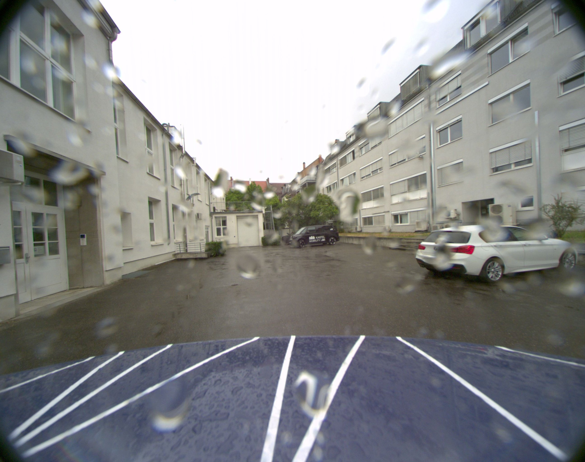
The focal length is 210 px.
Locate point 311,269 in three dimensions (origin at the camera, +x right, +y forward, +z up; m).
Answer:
(0.74, 8.72, -1.52)

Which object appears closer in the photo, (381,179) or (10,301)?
(10,301)

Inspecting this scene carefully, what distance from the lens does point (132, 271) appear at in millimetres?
8687

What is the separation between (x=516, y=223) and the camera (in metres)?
11.8

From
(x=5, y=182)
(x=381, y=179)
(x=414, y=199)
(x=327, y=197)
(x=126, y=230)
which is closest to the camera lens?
(x=5, y=182)

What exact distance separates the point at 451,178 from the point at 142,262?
66.7 ft

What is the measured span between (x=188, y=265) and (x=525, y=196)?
1920 cm

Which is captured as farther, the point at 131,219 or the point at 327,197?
the point at 327,197

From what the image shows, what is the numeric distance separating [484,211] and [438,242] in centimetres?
1375

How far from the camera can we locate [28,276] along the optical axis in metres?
5.02

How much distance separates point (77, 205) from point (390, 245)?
1535 cm

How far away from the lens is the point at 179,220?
1409cm

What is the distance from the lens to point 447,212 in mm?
15285

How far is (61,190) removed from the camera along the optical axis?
19.4 feet

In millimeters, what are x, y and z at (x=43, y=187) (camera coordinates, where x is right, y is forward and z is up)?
(-7010, 5756, 1281)

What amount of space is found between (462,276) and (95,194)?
34.2ft

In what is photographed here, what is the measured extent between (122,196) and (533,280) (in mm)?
13915

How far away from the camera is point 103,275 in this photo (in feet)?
20.8

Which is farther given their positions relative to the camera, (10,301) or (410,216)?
(410,216)

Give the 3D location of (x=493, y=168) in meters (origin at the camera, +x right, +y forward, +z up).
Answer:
(12.44, 12.77, 4.03)

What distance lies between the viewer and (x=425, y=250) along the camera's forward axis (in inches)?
232

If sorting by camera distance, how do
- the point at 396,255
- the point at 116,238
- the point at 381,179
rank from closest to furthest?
the point at 116,238 → the point at 396,255 → the point at 381,179

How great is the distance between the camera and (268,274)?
7.83 metres
